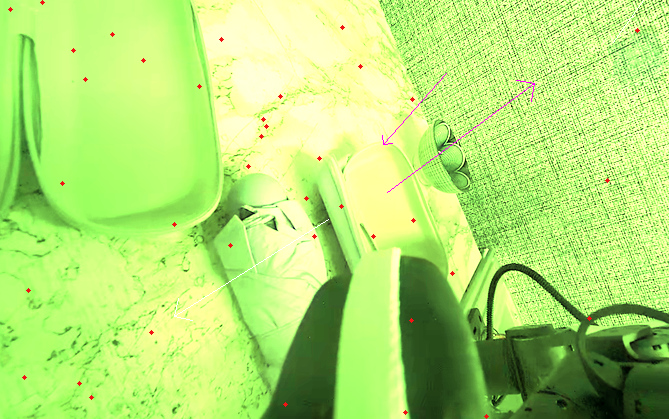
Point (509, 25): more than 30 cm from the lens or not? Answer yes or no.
yes
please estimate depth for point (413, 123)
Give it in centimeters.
58.2 cm
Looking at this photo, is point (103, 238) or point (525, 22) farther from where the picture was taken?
point (525, 22)
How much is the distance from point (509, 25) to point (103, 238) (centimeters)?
67.3 cm
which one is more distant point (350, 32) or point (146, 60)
point (350, 32)
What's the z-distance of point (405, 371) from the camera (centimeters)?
6.3 cm
